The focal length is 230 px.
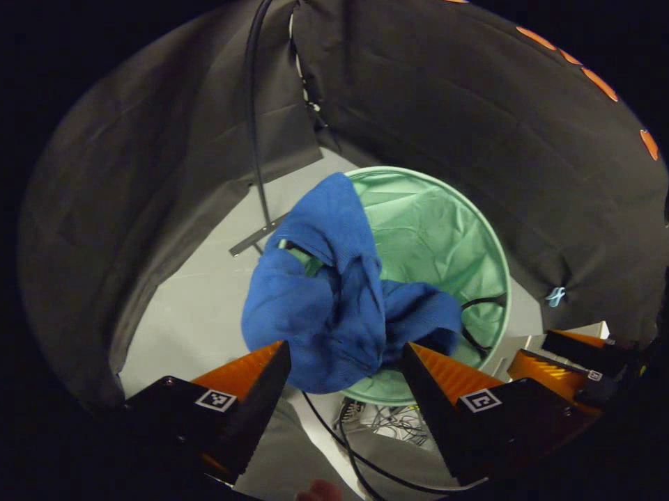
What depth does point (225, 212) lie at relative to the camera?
78.5 centimetres

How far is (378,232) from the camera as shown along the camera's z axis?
0.488 metres

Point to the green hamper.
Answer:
[454,229]

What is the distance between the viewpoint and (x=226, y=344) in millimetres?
607

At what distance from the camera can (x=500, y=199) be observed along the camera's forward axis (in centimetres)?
62.0

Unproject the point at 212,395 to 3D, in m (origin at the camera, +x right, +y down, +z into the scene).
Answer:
(-0.053, 0.069, 0.064)

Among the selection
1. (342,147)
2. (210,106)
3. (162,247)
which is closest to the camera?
(210,106)

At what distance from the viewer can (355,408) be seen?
45.3cm

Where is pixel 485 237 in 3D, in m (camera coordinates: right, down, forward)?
(0.265, -0.027, 0.329)

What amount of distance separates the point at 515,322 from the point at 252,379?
98.6 cm

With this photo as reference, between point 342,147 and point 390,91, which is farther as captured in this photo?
point 342,147

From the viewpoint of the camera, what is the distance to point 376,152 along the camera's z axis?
830 millimetres

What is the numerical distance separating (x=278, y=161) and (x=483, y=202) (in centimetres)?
82.9

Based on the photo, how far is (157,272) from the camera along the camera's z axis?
2.175 feet

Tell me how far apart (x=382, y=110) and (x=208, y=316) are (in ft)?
3.339

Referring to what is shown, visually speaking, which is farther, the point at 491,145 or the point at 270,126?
the point at 270,126

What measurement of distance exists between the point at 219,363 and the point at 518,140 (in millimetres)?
1243

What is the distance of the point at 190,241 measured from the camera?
0.723 metres
